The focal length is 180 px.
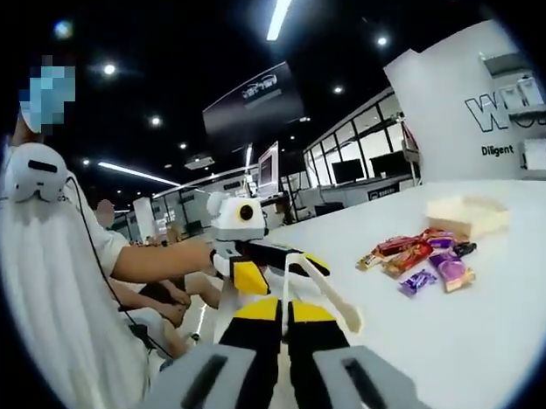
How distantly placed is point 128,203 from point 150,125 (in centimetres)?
320.3

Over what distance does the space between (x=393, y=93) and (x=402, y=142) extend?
1.418 meters

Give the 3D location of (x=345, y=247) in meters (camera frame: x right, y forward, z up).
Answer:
(0.141, 0.333, -0.084)

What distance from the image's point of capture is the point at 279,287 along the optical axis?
0.810 feet

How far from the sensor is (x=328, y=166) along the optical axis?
4861 mm

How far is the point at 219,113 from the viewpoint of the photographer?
0.908m

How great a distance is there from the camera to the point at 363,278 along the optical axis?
0.672 ft

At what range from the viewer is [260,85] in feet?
2.528

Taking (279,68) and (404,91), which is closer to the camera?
(279,68)

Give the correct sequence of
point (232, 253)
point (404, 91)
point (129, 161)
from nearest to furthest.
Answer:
point (232, 253)
point (404, 91)
point (129, 161)

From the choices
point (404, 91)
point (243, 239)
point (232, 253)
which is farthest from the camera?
point (404, 91)

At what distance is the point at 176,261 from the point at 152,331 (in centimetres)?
24.8

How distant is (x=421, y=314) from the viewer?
0.102 meters

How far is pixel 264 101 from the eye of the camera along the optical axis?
78.6 centimetres

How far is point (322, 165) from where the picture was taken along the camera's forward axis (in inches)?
198.41

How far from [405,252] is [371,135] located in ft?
13.167

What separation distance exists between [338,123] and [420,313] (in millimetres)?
4842

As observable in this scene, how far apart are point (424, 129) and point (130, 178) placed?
260.32 inches

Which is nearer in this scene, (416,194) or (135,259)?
(135,259)

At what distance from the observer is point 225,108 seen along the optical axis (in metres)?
0.886

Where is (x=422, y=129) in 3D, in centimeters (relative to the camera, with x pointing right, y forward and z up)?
(201.4, 175.3, 107.9)

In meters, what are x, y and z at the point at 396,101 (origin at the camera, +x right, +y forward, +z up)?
(2.239, 2.444, 1.962)

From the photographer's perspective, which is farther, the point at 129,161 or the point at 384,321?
the point at 129,161
